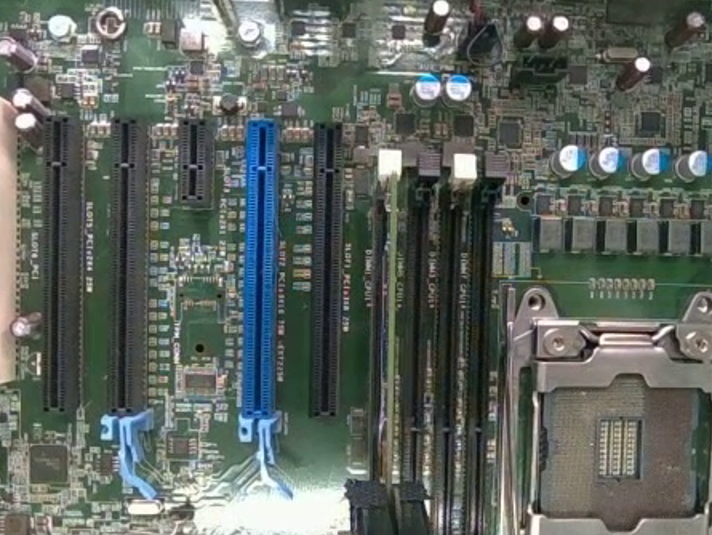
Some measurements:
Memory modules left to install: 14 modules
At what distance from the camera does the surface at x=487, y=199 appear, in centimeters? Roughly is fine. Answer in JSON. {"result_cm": 19}
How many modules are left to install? 14 modules
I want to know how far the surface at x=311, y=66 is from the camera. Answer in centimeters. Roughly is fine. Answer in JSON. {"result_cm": 20}
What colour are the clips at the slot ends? The clips at the lower ends of two slots are light blue.
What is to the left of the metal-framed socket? A group of memory slots is to the left of the metal-framed socket.
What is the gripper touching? The black gripper part at the bottom edge appears to be at the end of a thin, upright green memory module.
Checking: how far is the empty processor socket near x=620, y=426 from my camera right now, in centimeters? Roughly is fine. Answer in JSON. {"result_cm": 20}
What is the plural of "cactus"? Cacti or cactuses
